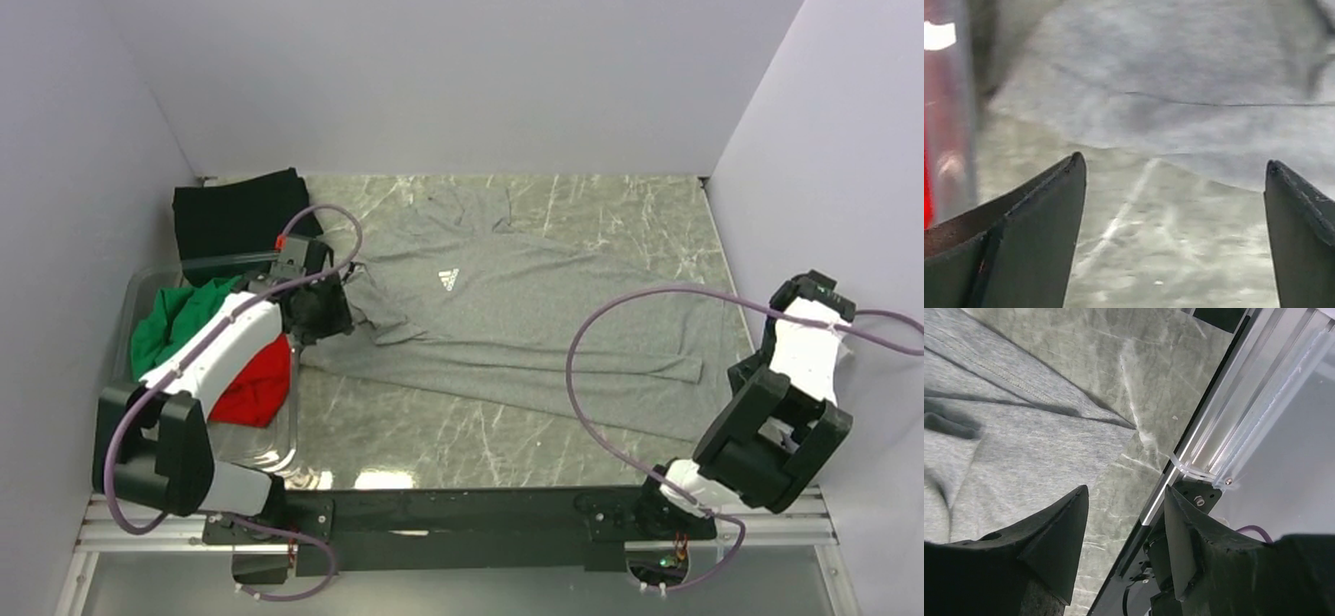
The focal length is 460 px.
What is the depth value of the grey t-shirt at pixel 1290,30? In cm, please. Answer: 22.2
Left/right offset of the grey t-shirt at pixel 1290,30 with respect to the end effector? In cm, please. Count left as positive. Answer: -5.2
